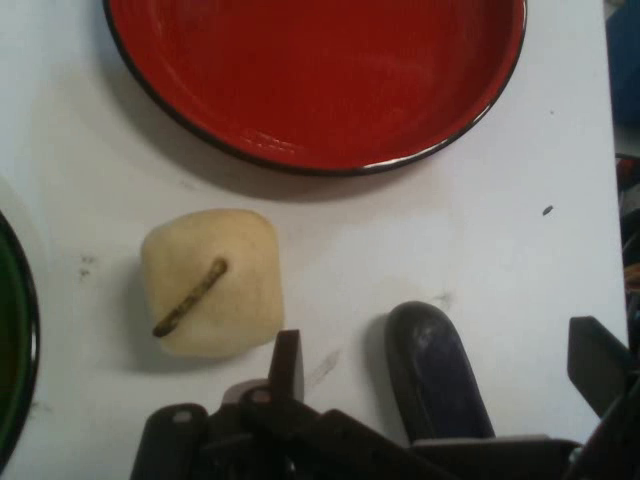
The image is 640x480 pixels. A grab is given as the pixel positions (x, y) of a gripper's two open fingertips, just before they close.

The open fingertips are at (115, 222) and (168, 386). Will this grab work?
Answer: No

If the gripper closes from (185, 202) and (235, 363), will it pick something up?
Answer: Yes

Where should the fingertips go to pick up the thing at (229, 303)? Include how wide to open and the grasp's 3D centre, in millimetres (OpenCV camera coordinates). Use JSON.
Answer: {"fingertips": [[118, 293], [303, 273]], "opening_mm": 81, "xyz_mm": [-47, 19, 269]}

